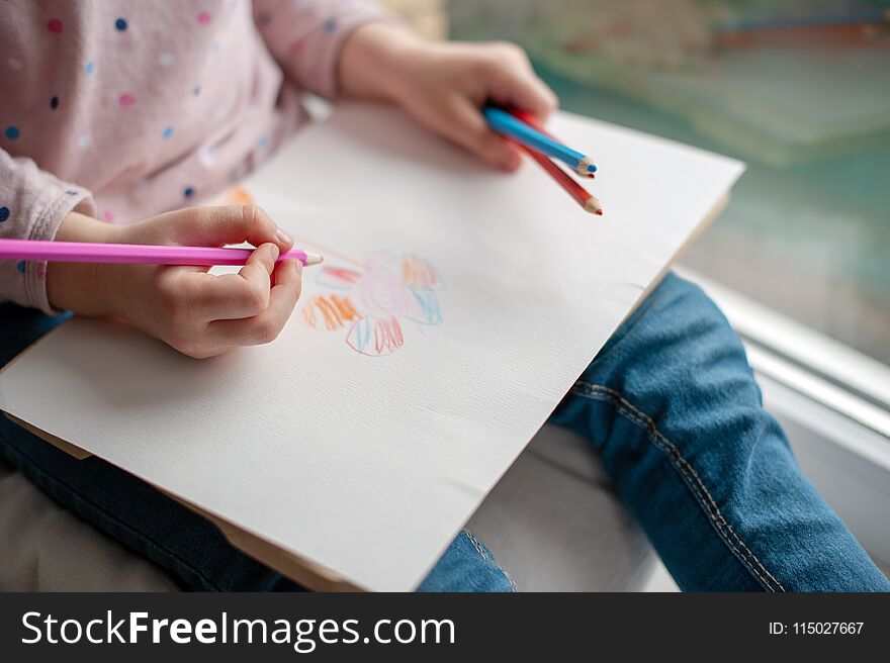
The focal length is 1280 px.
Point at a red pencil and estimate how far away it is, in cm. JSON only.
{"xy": [566, 182], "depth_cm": 57.8}
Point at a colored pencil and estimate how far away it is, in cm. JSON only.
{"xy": [536, 139], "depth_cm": 60.8}
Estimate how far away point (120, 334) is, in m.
0.57
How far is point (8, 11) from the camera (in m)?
0.58
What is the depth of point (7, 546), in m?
0.59
